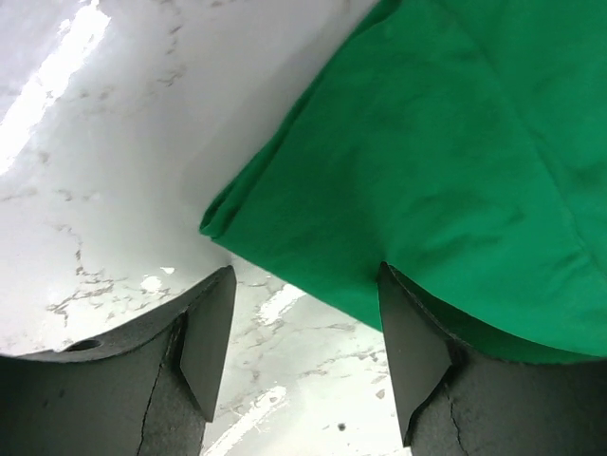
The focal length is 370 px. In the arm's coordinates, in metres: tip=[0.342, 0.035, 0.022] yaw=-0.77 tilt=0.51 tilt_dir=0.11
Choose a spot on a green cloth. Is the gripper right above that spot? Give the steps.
Green cloth: pixel (441, 154)
Spot straight below the gripper: (301, 270)
Offset right in the image ≈ 0.060 m
Offset up in the image ≈ 0.043 m
Image right, in the arm's axes = (cos(yaw), sin(yaw)) = (cos(-0.77), sin(-0.77)) = (0.718, -0.696)
Image up, in the arm's axes = (-sin(yaw), cos(yaw)) = (0.696, 0.718)
Move = offset right × image right + offset up × image up = 0.060 × (0.718, -0.696) + 0.043 × (0.696, 0.718) = (0.073, -0.011) m
New position = tip + move = (0.342, 0.035) + (0.073, -0.011) = (0.415, 0.024) m
Distance to move = √(0.073² + (-0.011)²) = 0.074 m
Lined up (within 0.02 m)? 0.074 ≥ 0.02, so no
